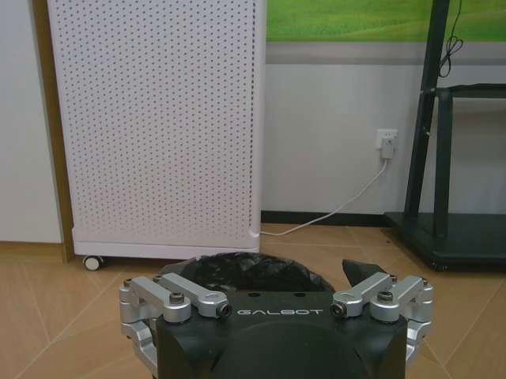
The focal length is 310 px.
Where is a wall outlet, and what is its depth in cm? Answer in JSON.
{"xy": [383, 133], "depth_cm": 131.0}
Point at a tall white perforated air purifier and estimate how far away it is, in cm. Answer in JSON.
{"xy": [160, 76], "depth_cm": 80.6}
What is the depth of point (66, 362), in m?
0.60
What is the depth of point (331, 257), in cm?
110.4
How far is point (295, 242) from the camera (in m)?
1.23
